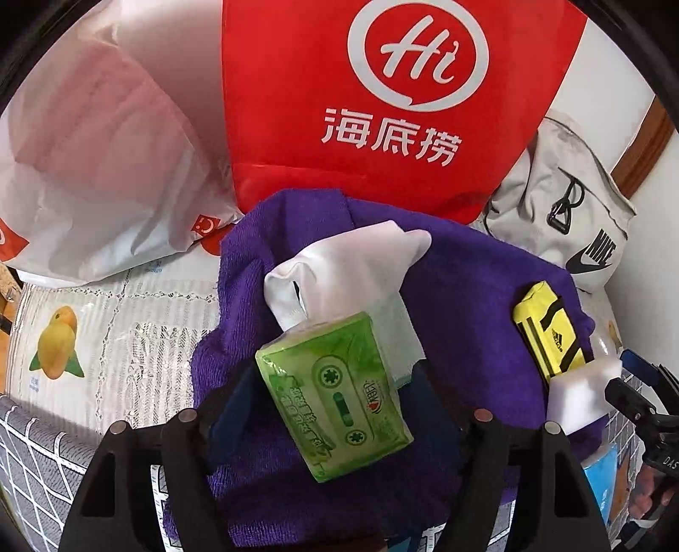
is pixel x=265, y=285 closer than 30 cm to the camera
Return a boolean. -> true
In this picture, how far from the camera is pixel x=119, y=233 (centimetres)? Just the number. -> 12.0
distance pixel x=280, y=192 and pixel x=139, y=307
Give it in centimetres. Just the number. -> 13.5
